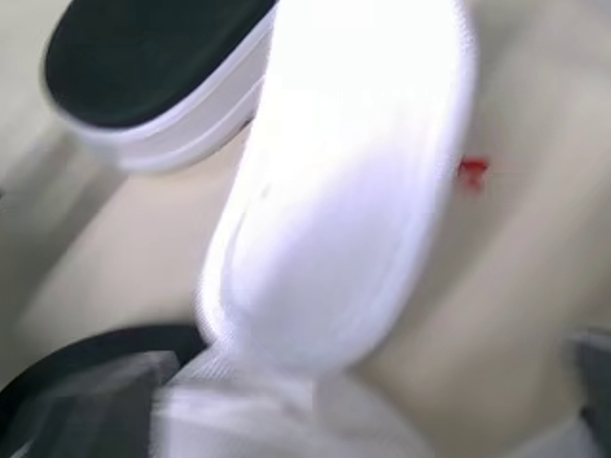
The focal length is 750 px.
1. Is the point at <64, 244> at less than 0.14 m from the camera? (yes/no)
No.
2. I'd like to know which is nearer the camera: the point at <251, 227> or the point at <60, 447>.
point at <60, 447>
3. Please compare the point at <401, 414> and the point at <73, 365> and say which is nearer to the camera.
point at <401, 414>
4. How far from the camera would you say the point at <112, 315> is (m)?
0.229
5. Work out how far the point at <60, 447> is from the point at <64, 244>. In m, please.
0.186
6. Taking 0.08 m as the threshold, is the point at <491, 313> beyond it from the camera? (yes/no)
Yes.
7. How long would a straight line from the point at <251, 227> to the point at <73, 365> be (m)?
0.101
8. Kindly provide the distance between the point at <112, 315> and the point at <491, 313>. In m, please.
0.116
